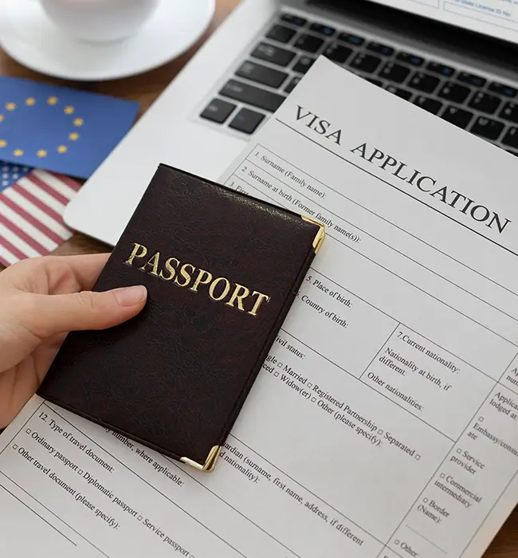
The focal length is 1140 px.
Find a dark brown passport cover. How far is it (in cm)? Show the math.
Pixel: (182, 317)
Endpoints: (122, 432), (253, 198)
Size in the image = √((253 − 122)² + (432 − 198)²) = 268 px
Real size ≈ 13.4 cm
Depth = focal length × real size ÷ size in the image = 1140 × 13.4 ÷ 268 = 57.0 cm
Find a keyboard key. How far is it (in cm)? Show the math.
Pixel: (252, 96)
Endpoints: (222, 88), (281, 104)
Size in the image = √((281 − 222)² + (104 − 88)²) = 61 px
Real size ≈ 3.8 cm
Depth = focal length × real size ÷ size in the image = 1140 × 3.8 ÷ 61 = 71.0 cm
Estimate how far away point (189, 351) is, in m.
0.559
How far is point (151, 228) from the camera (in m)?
0.584
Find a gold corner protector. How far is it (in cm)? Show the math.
Pixel: (207, 461)
Endpoints: (186, 464), (218, 455)
Size in the image = √((218 − 186)² + (464 − 455)²) = 33 px
Real size ≈ 1.6 cm
Depth = focal length × real size ÷ size in the image = 1140 × 1.6 ÷ 33 = 55.3 cm
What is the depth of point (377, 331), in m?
0.558
